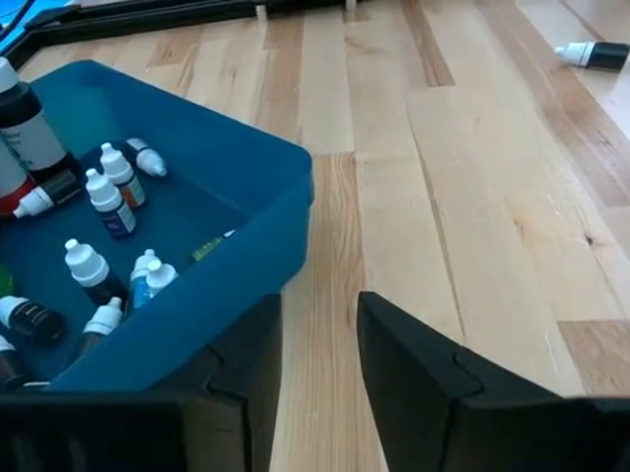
From where the picture was taken, the spot at pixel 113,282 is about 23.1 cm away.
The spot at pixel 453,336 lies at roughly 21.1 cm from the camera.
From the lens, the spot at pixel 307,316 is about 22.6 cm away.
Relative to the camera, the spot at pixel 215,74 sits at a depth of 42.6 cm.
The distance from the camera to the spot at pixel 148,222 comes out to 28.7 cm.
